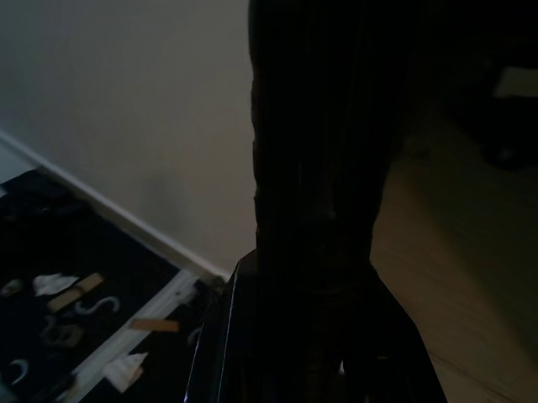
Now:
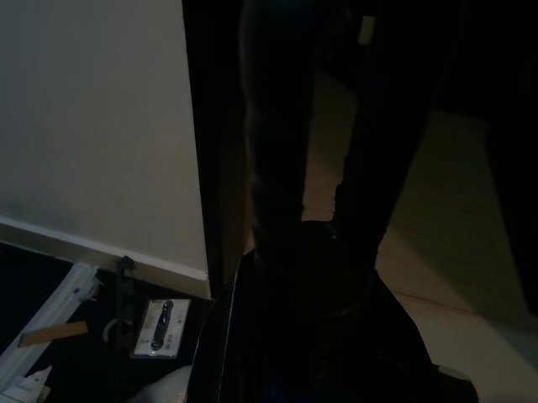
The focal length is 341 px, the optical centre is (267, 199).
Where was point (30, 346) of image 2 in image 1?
[136, 330]
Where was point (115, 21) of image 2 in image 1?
[243, 100]
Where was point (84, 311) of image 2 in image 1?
[179, 312]
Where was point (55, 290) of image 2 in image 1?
[162, 288]
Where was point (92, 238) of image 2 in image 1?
[197, 253]
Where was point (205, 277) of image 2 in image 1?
hidden
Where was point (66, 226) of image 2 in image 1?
[180, 238]
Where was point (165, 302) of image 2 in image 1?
hidden
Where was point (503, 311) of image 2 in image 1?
out of view
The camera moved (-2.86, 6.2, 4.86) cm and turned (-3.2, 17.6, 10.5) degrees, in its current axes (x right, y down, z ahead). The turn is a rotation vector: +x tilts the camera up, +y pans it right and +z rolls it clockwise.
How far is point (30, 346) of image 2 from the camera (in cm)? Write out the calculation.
In image 1: (136, 330)
Lens distortion: small
With the camera's turn undone = (136, 330) rotated by (3.2, -17.6, -10.5) degrees = (32, 365)
Shift in y = 365 - 346 = 19 px
Pixels from centre = 365 - 199 = 166 px
Depth = (focal length * move down - pixels from centre * move ahead) / shift = (341 * 6.2 - 166 * 4.86) / 19 = (2114.2 - 806.76) / 19 = 1307.44 / 19 = 68.8 cm
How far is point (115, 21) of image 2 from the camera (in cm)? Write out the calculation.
In image 1: (243, 100)
Lens distortion: small
With the camera's turn undone = (243, 100) rotated by (3.2, -17.6, -10.5) degrees = (109, 87)
Shift in y = 87 - 21 = 66 px
Pixels from centre = 87 - 199 = -112 px
Depth = (focal length * move down - pixels from centre * move ahead) / shift = (341 * 6.2 - (-112) * 4.86) / 66 = (2114.2 - (-544.32)) / 66 = 2658.52 / 66 = 40.3 cm
